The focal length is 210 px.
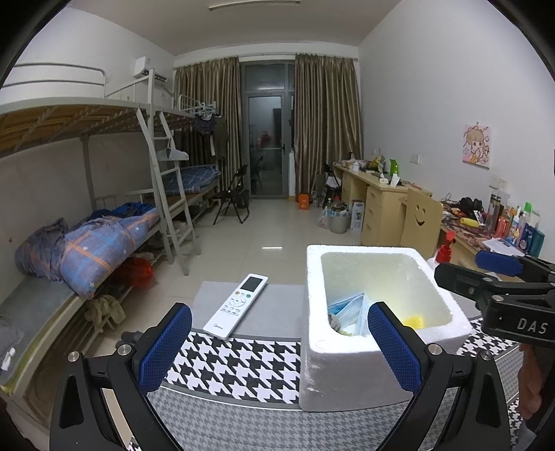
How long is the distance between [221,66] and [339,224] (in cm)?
334.3

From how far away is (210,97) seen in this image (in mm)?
2946

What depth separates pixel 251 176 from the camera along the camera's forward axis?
3792mm

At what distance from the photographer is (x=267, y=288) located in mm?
465

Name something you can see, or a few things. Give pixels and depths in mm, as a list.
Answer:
- houndstooth cloth (236,368): 284 mm
- white remote control (236,305): 387 mm
- white foam box (350,368): 153 mm

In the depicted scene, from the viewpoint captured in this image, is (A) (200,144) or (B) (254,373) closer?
(B) (254,373)

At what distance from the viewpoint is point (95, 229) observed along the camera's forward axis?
88.8 cm

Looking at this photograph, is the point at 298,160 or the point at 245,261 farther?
the point at 298,160

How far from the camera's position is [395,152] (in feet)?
7.21

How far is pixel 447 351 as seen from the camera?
14.2 centimetres

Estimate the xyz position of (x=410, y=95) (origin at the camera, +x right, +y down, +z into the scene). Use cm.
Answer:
(143.0, -159.4, 158.4)

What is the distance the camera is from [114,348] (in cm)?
93.4

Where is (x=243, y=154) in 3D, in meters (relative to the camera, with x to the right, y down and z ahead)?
(-0.632, -1.554, 3.547)

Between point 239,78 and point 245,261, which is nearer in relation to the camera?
point 245,261

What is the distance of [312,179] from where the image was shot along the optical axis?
3.53m

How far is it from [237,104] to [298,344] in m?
3.75

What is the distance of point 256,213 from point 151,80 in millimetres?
2385

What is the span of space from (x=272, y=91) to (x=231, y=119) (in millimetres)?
902
